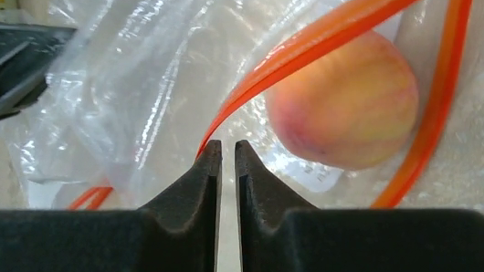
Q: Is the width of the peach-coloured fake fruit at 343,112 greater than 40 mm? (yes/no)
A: yes
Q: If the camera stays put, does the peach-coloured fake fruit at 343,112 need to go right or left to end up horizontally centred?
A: left
